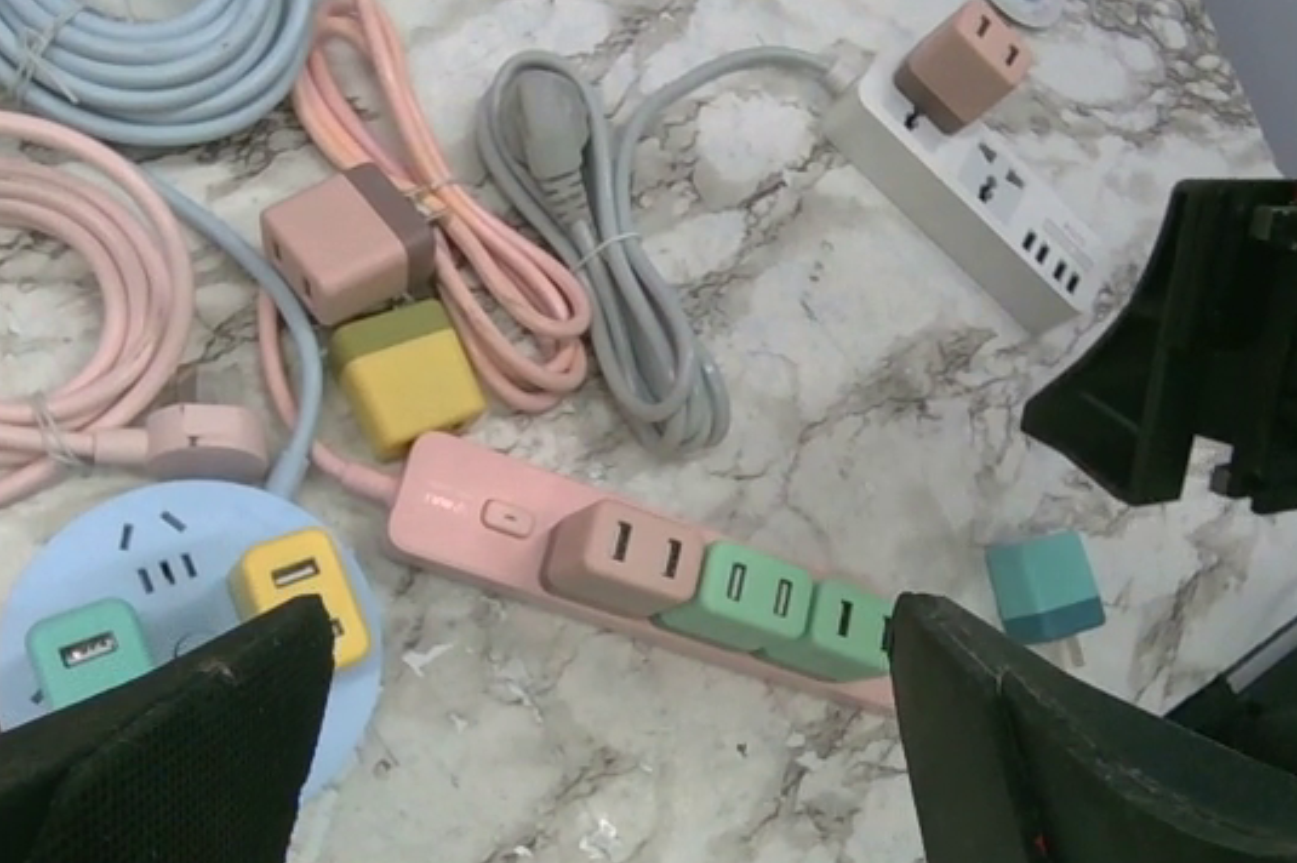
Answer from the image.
Moving the round blue socket hub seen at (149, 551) toward the white power strip seen at (956, 180): up or down, as seen in the picture? Return JSON. Answer: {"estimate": "up"}
In this wrist-camera shot, is the round blue socket hub to the right or the left of the yellow adapter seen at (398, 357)? Return JSON. Answer: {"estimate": "left"}
what sideways direction should the white power strip seen at (956, 180) move in to be centred in the image horizontally? Return JSON. Answer: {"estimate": "left"}
Is the pink power strip seen at (483, 503) found to the left or right of the white power strip seen at (956, 180) in this wrist-cam image? Return JSON. Answer: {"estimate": "left"}
